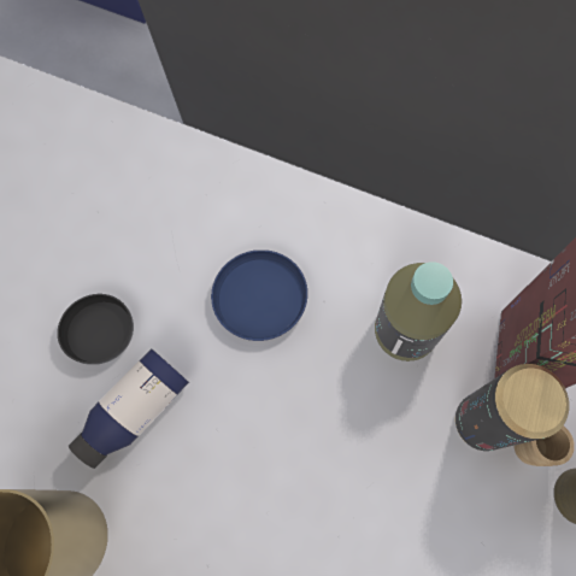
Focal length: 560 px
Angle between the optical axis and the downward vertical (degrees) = 20 deg
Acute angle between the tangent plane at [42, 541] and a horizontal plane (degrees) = 0 deg
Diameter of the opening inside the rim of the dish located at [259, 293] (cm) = 9.0 centimeters
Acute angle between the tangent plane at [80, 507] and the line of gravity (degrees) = 1 deg
